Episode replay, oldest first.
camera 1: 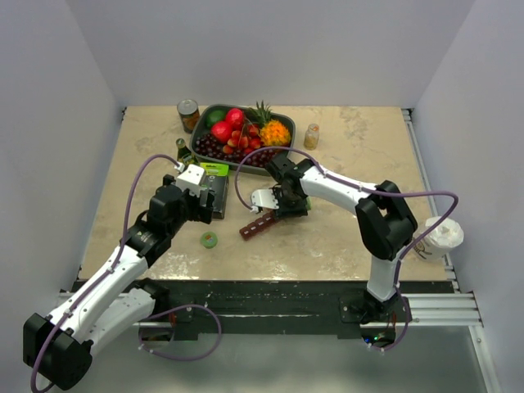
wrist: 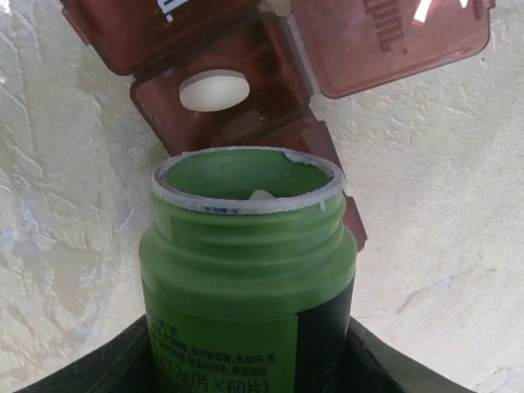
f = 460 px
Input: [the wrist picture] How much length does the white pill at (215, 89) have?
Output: 2 cm
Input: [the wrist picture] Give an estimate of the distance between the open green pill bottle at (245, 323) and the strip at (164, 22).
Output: 6 cm
